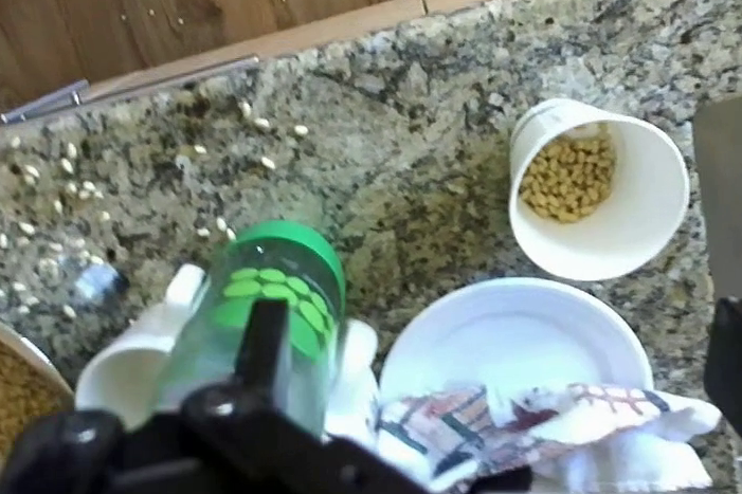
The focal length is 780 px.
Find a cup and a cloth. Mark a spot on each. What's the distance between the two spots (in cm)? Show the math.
Cup: at (592, 250), depth ≈ 47.4 cm
Cloth: at (596, 435), depth ≈ 50.8 cm
Gap across the image ≈ 12.2 cm
Depth gap = 50.8 − 47.4 = 3.4 cm
Straight-line distance = √(gap across the image² + depth gap²) = √(12.2² + 3.4²) = 12.7 cm
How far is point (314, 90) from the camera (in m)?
0.485
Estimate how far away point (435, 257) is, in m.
0.515
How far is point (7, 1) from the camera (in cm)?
134.5
